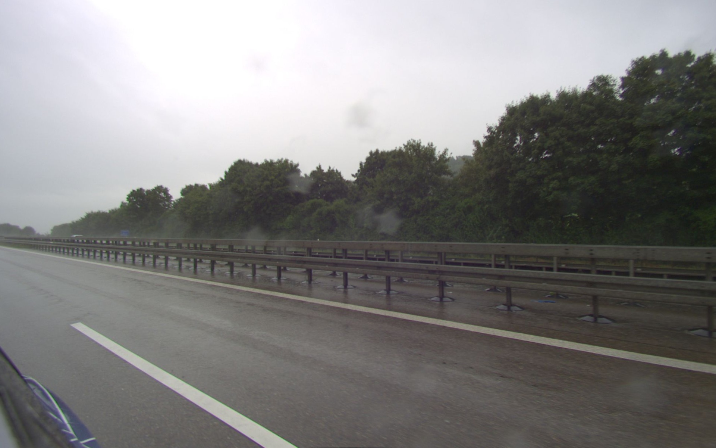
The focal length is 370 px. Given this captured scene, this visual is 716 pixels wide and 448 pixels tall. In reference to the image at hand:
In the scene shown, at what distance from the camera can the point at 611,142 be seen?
77.6 ft

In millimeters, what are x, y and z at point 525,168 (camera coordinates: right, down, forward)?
(12240, -3733, 26265)

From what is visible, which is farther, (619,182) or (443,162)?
(443,162)

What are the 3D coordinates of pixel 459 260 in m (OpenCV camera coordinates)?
(2.85, 0.97, 9.90)

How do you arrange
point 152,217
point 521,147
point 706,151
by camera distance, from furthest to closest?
1. point 152,217
2. point 521,147
3. point 706,151

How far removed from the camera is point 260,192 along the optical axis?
48.2 m

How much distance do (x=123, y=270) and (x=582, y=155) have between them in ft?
89.1

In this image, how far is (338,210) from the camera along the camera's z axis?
41.1m

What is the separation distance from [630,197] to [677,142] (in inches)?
153

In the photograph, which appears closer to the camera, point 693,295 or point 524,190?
point 693,295

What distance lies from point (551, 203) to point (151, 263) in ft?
84.8

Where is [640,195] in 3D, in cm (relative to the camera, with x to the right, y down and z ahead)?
(1848, -168, 2390)

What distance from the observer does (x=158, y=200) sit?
7405 cm

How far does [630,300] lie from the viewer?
5.11 meters

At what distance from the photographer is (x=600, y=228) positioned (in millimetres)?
25015

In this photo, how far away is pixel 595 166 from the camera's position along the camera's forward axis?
24.4m

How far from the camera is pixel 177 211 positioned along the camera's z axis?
68.1 meters

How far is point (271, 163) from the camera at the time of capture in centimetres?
5263

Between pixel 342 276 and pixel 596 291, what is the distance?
5347mm

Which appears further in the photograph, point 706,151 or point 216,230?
point 216,230

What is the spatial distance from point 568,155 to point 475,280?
2363 cm

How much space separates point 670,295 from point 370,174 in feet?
131

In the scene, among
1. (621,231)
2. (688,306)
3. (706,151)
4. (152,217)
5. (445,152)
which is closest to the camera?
(688,306)
